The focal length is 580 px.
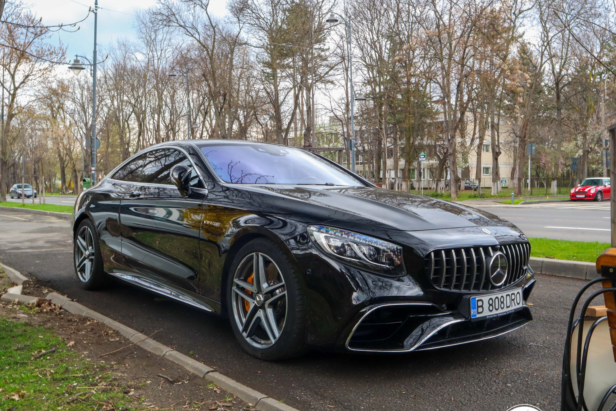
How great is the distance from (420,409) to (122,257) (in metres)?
3.47

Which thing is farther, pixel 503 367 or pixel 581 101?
pixel 581 101

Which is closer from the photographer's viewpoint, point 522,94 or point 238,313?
point 238,313

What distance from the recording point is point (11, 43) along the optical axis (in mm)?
23416

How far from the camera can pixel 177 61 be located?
41848 mm

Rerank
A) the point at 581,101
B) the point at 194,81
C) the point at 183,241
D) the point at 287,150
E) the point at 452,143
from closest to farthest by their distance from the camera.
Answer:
the point at 183,241 → the point at 287,150 → the point at 452,143 → the point at 194,81 → the point at 581,101

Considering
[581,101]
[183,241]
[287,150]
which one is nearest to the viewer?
[183,241]

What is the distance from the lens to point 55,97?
125 ft

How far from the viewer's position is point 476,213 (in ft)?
14.5

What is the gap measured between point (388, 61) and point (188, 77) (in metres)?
14.0

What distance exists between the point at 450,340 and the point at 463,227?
0.77 metres

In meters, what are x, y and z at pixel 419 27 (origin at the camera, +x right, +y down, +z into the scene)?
(6.59, -10.50, 34.00)

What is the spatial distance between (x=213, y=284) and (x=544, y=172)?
67.1 metres

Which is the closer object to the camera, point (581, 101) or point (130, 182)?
point (130, 182)

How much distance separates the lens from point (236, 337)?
4.13m

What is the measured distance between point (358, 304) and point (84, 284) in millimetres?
4163

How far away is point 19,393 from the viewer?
10.5ft

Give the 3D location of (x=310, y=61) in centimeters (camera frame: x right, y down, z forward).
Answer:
(16, -849, 3392)

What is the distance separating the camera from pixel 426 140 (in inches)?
2033

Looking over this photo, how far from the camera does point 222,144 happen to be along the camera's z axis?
522 cm

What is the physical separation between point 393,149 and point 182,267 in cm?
4329

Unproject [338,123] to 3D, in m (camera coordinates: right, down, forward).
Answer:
(2.54, -6.81, 47.66)

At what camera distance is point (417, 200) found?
4.53 meters
